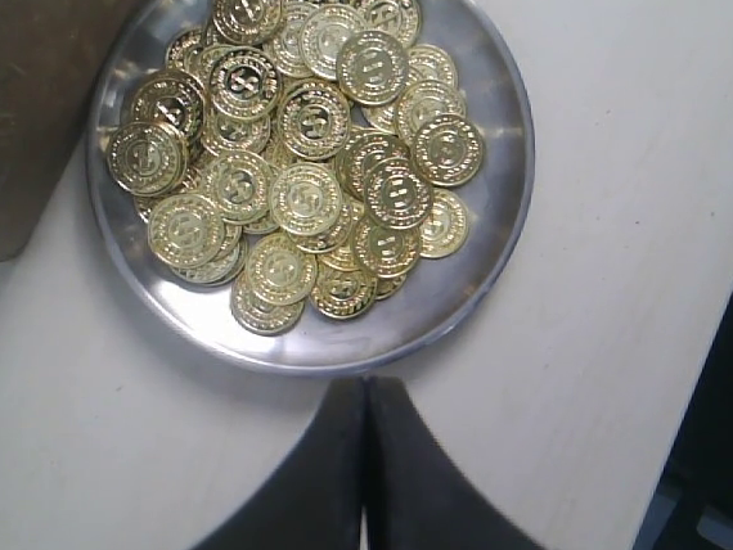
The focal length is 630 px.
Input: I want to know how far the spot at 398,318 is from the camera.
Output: 29.7 cm.
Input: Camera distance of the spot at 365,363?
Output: 28.7 cm.
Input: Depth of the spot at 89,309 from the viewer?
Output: 29.9 cm.
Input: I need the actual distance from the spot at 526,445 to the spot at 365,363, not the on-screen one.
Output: 8.7 cm.
